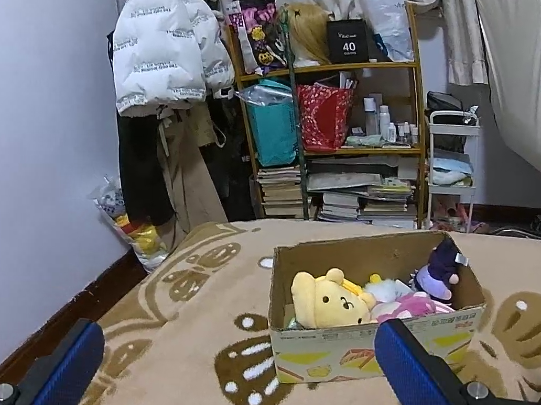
Tell me how wide the yellow plush dog at (327, 301) is. Use mm. Use a full sentence. To grasp the yellow plush dog at (327, 301), the gripper must open about 59 mm.
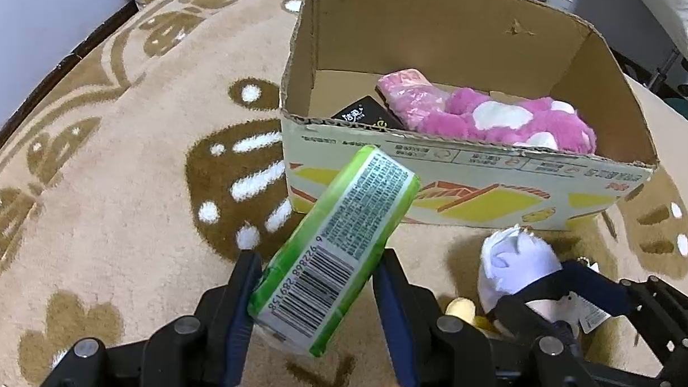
Tell me how wide the green packet at (308, 288) is. Use mm. Use a full sentence. To grasp the green packet at (308, 288), the gripper must open about 27 mm.
